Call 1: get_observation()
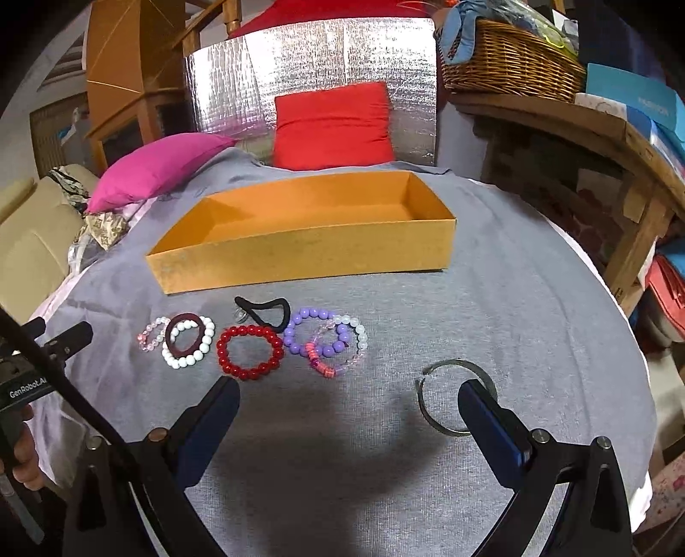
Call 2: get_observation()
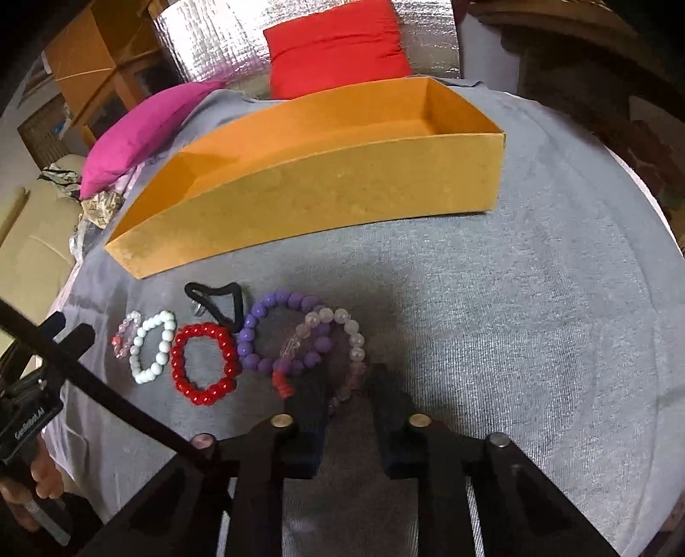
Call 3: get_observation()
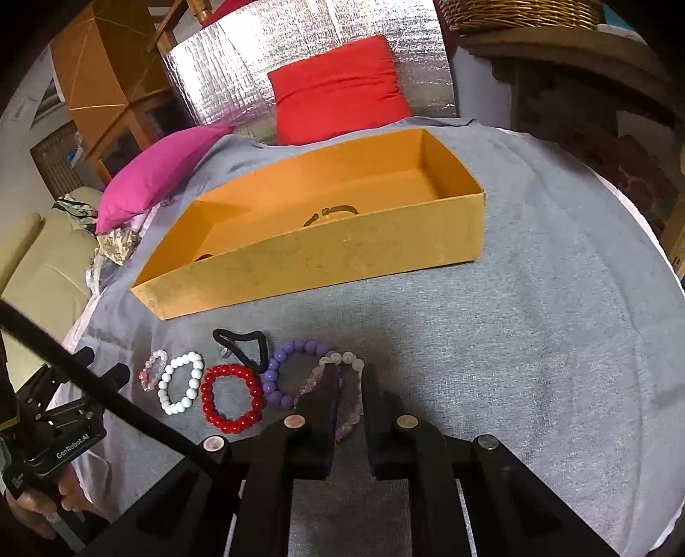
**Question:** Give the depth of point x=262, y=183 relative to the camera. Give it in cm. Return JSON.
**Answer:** {"result_cm": 33.8}

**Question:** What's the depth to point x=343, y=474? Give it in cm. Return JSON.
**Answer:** {"result_cm": 12.8}

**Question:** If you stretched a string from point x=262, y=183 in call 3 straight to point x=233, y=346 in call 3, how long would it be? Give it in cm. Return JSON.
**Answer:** {"result_cm": 25.2}

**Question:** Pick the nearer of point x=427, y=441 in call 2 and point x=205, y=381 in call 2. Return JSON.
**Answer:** {"result": "point x=427, y=441 in call 2"}

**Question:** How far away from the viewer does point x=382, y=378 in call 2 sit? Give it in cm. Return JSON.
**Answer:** {"result_cm": 10.1}

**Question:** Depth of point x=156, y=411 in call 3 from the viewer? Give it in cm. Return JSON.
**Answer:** {"result_cm": 19.0}

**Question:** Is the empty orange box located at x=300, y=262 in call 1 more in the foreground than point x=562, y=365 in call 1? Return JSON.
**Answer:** {"result": false}

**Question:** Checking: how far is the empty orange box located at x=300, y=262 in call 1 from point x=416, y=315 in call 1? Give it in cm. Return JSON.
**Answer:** {"result_cm": 12.9}

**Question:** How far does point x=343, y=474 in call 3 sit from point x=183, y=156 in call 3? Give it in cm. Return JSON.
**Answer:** {"result_cm": 69.2}

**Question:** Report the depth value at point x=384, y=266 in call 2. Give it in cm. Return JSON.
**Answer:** {"result_cm": 16.0}

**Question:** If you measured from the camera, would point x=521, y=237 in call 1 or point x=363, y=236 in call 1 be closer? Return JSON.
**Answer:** {"result": "point x=363, y=236 in call 1"}

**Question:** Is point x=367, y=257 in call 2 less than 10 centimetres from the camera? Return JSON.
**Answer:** {"result": false}

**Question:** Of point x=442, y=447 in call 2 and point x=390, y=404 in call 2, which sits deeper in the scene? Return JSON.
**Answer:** {"result": "point x=390, y=404 in call 2"}

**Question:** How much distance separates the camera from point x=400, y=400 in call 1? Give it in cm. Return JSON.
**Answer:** {"result_cm": 17.8}

